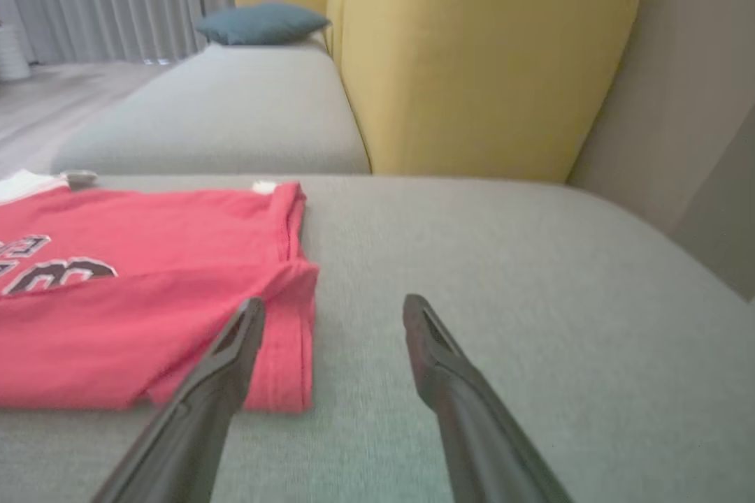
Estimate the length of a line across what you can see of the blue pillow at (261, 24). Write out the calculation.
Real size ≈ 58.7 cm
Endpoints: (197, 24), (328, 24)
Size in the image = 328 - 197 = 131 px
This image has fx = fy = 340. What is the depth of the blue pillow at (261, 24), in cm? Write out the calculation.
Distance from the camera = focal length × real size / size in the image = 340 × 58.7 / 131 = 152.4 cm
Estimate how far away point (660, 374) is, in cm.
20.1
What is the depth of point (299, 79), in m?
0.87
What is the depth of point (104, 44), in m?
3.04
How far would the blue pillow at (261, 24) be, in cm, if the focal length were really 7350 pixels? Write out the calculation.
Distance from the camera = focal length × real size / size in the image = 7350 × 58.7 / 131 = 3293.5 cm
